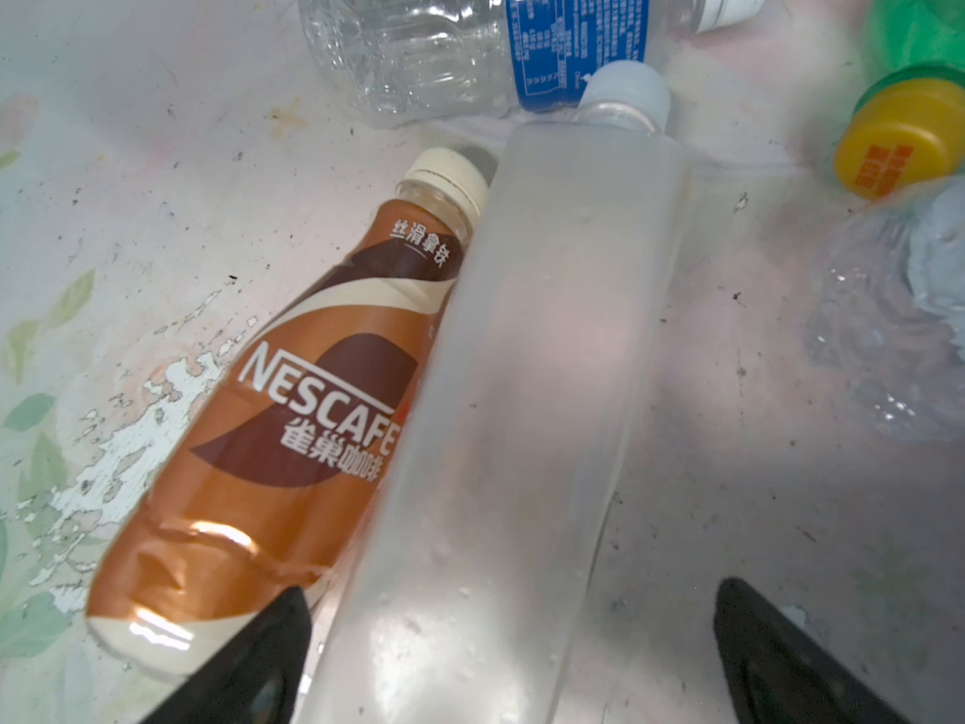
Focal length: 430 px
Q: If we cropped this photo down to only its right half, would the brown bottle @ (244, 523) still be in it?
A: no
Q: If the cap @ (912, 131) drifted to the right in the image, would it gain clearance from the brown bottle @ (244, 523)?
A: yes
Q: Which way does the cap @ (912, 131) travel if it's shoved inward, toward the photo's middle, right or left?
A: left
